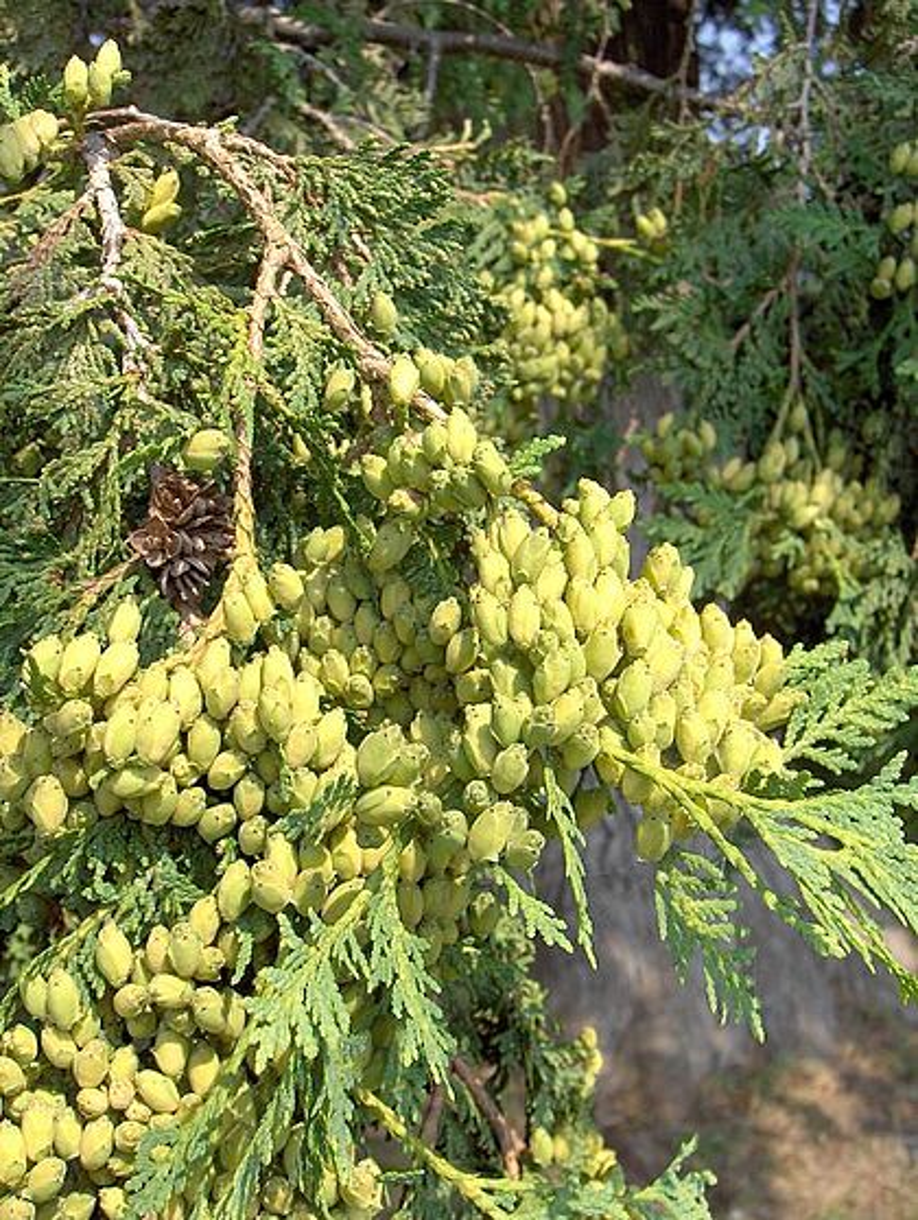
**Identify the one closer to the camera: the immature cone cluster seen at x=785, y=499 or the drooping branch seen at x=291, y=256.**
the drooping branch

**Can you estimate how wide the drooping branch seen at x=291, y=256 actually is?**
0.5 centimeters

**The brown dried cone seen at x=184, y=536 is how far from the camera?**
40.5 centimeters

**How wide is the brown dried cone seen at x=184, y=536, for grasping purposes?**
1.9 centimeters

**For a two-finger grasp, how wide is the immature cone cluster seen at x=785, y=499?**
4.6 centimeters

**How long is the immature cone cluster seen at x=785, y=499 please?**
6.8 centimeters

